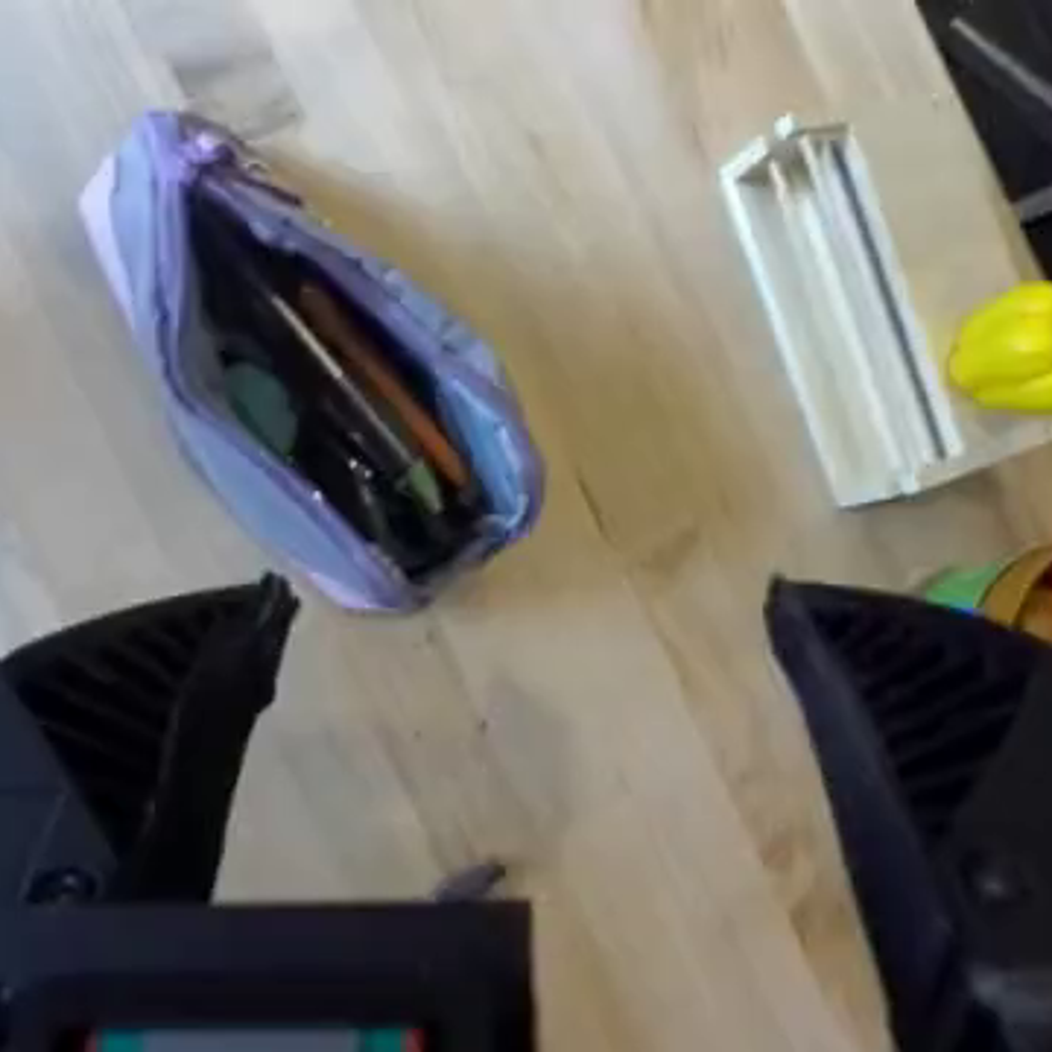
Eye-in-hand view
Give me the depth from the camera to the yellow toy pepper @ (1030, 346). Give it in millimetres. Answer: Approximately 468 millimetres.
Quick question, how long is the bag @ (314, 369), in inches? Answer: Roughly 8.2 inches at its longest.
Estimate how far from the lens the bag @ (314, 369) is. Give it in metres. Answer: Estimated at 0.424 metres.
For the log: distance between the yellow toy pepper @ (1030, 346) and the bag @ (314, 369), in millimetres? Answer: I get 308 millimetres.
